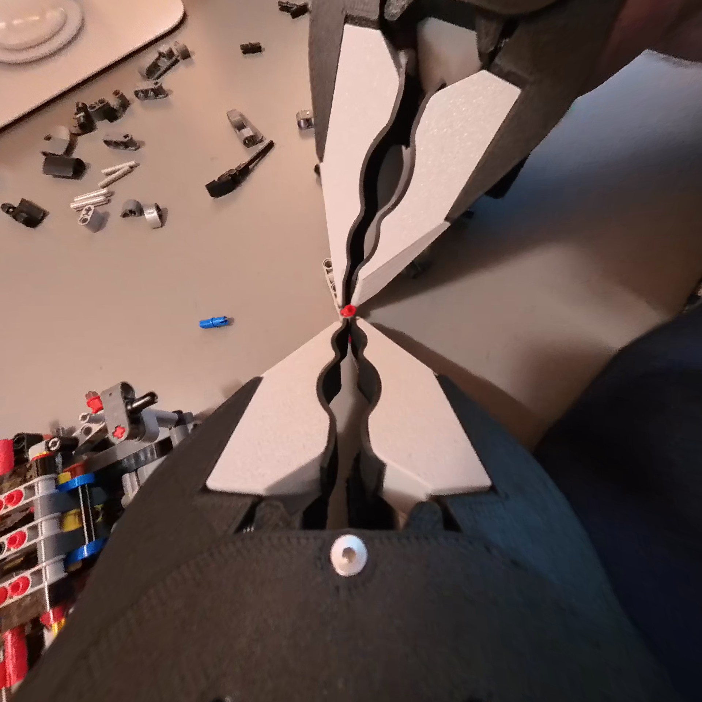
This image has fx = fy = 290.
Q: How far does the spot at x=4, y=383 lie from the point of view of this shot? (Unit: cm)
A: 16.9cm
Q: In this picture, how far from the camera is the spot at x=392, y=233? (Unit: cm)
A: 12.2cm
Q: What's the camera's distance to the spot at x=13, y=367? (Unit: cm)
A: 17.2cm
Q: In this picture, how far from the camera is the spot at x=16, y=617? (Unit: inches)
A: 4.1in
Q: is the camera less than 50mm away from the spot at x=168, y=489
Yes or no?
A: No
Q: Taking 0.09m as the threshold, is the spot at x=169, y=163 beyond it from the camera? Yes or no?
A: Yes
